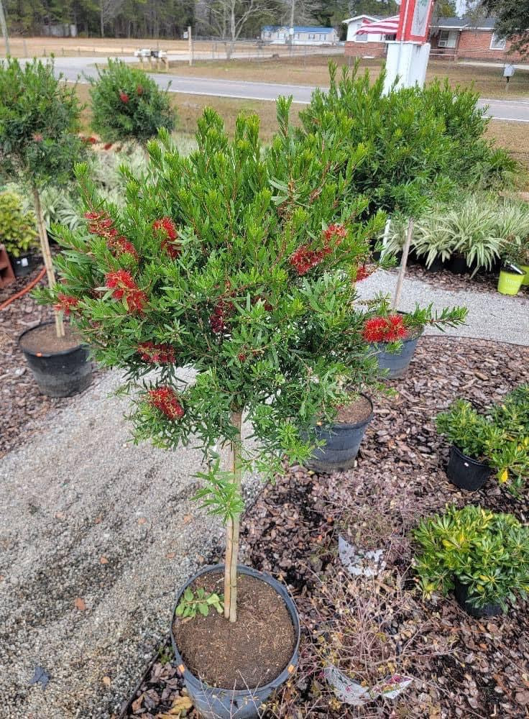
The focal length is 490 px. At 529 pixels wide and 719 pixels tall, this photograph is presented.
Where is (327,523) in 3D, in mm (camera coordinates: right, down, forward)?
(400, 1043, 3100)

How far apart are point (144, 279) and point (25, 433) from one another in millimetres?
3173

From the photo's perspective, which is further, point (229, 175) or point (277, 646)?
point (277, 646)

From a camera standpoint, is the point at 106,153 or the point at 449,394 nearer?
the point at 449,394

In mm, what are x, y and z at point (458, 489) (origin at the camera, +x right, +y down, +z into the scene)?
(1344, 897, 3373)

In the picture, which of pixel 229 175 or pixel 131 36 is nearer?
pixel 229 175

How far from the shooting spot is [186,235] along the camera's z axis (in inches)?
52.4

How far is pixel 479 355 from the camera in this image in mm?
4934

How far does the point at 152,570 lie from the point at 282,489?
102 centimetres

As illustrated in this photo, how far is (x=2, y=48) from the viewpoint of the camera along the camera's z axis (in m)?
33.5

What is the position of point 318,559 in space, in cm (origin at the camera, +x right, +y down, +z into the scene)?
(31, 118, 287)

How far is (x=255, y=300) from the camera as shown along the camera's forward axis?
4.78ft

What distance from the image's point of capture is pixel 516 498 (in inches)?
129

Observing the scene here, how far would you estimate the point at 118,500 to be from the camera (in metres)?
3.35

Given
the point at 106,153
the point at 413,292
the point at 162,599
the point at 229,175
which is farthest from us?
the point at 106,153

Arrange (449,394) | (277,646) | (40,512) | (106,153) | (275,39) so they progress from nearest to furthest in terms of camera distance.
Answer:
(277,646), (40,512), (449,394), (106,153), (275,39)

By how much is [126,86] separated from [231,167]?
465 centimetres

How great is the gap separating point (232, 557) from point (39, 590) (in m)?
1.38

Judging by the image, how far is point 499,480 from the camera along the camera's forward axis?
308 centimetres

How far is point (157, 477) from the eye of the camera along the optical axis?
356cm

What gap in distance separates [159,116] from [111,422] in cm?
359

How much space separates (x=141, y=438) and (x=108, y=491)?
1.89 metres

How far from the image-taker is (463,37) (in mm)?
37938
